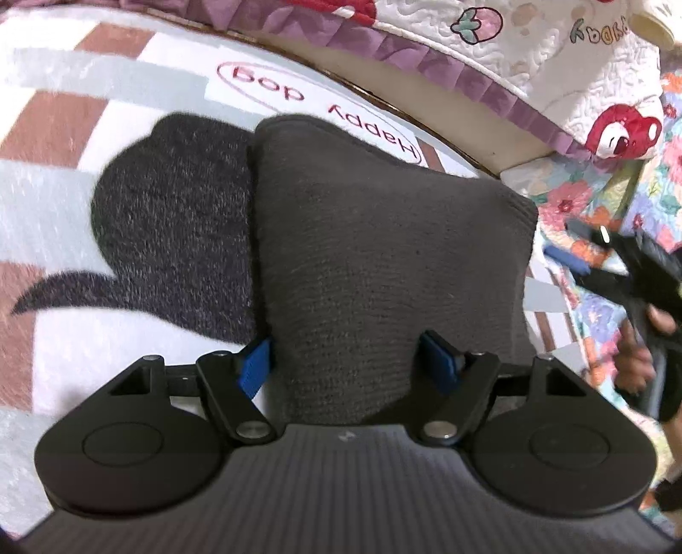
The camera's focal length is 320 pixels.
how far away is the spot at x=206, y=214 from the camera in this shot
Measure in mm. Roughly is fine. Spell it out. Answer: One hundred seventy-five millimetres
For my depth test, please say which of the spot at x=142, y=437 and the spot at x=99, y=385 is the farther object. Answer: The spot at x=99, y=385
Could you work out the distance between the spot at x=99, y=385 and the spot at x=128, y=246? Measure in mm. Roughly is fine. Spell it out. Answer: Seventy-two millimetres
